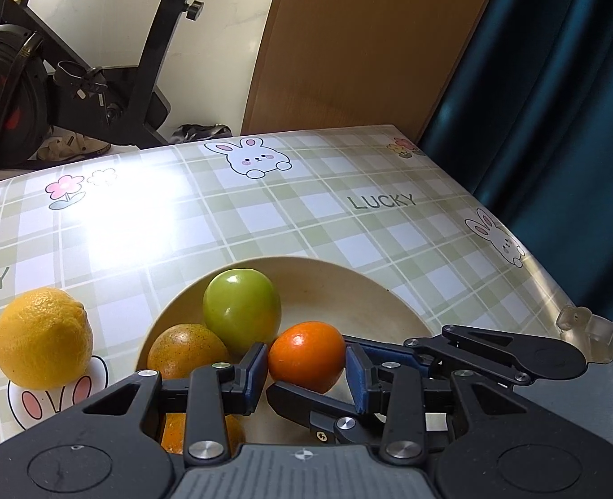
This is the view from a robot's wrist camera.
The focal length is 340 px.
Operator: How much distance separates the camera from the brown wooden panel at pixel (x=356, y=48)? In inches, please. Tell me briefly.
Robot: The brown wooden panel at pixel (x=356, y=48) has a depth from the camera of 17.4 inches.
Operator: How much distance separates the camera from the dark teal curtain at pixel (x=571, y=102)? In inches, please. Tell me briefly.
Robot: The dark teal curtain at pixel (x=571, y=102) has a depth from the camera of 13.3 inches.
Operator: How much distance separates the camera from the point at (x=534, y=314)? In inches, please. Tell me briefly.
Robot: The point at (x=534, y=314) has a depth from the camera of 11.5 inches.
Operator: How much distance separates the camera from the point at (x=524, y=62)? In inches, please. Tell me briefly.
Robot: The point at (x=524, y=62) has a depth from the camera of 14.8 inches.
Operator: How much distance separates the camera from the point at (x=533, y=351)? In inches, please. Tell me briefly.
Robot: The point at (x=533, y=351) has a depth from the camera of 5.3 inches.
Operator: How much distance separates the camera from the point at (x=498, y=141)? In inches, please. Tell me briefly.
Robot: The point at (x=498, y=141) has a depth from the camera of 18.2 inches.
